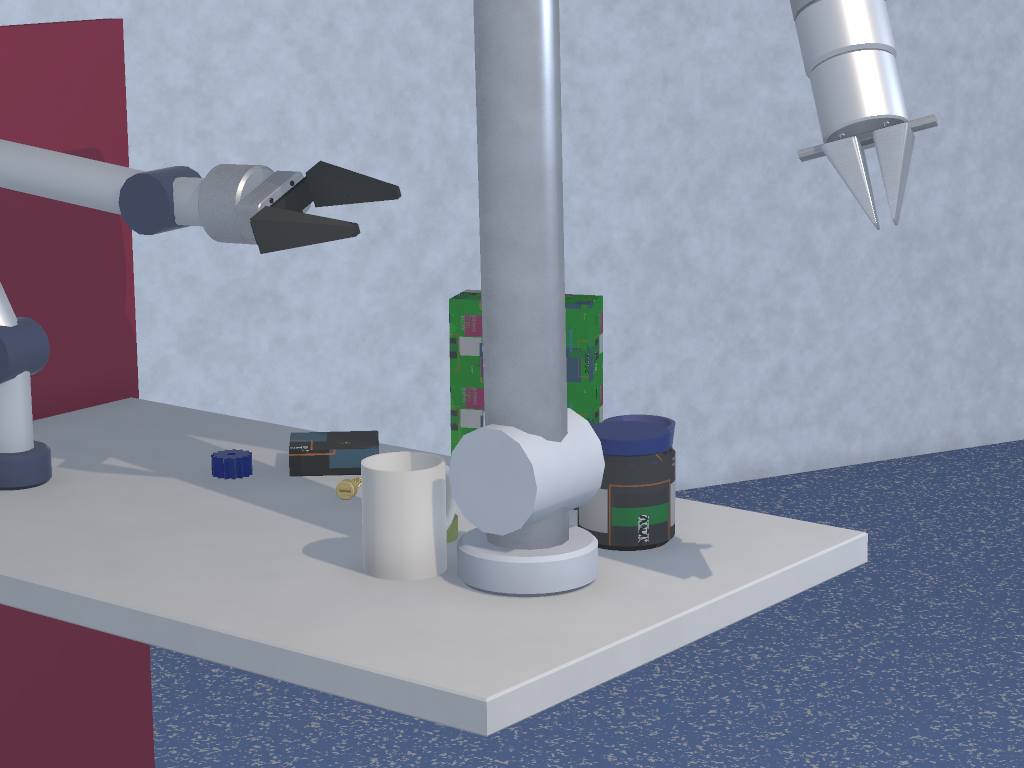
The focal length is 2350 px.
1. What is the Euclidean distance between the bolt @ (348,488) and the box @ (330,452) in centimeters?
10
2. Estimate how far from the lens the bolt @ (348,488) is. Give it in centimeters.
228
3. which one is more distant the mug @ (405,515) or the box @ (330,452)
box
